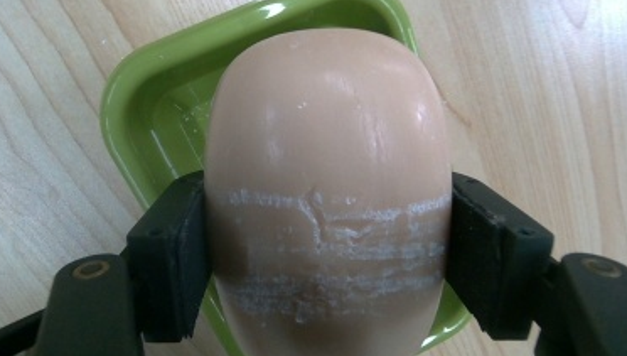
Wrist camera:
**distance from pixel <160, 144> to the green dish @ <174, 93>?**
Roughly 1.7 cm.

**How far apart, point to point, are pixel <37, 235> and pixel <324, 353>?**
Roughly 11.5 cm.

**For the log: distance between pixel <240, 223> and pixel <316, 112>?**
Roughly 2.8 cm.

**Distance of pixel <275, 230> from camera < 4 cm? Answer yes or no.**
No.

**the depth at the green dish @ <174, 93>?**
Roughly 12.1 cm.

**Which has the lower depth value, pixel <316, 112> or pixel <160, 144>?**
Pixel <316, 112>.

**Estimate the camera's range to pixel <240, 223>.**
Roughly 7.8 cm.

